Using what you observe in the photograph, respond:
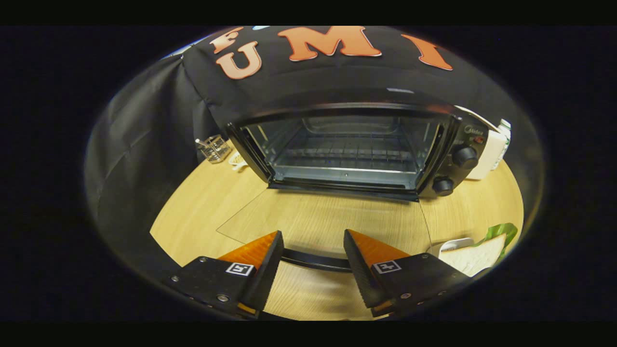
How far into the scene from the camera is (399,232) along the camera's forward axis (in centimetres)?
22.3

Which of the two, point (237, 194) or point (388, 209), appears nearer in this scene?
point (388, 209)

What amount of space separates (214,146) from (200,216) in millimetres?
374

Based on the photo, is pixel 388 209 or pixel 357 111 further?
pixel 388 209

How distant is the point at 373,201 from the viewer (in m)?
0.282

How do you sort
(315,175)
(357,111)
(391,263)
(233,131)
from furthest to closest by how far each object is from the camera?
(315,175) → (233,131) → (357,111) → (391,263)

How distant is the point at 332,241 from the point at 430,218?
186mm

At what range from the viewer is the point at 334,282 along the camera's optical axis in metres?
0.186

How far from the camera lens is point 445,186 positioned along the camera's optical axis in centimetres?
17.3

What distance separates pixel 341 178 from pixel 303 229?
13.7cm

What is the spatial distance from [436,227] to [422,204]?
61 mm

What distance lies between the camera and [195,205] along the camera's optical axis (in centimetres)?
42.5

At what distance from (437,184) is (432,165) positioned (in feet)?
0.137

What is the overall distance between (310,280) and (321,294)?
0.032m

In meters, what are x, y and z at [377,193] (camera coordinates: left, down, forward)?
(-0.117, 0.028, 0.270)

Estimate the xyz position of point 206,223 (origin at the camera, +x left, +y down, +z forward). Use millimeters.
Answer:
(294, 138, 349)

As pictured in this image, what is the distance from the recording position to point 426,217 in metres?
0.224

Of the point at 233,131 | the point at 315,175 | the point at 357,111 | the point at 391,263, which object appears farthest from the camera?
the point at 315,175

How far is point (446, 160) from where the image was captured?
0.141 m

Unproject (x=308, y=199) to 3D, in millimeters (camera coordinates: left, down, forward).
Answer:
(9, 48, 328)

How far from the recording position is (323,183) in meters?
0.316

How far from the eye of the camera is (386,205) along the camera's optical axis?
0.882 ft

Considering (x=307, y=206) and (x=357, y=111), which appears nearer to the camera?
(x=357, y=111)
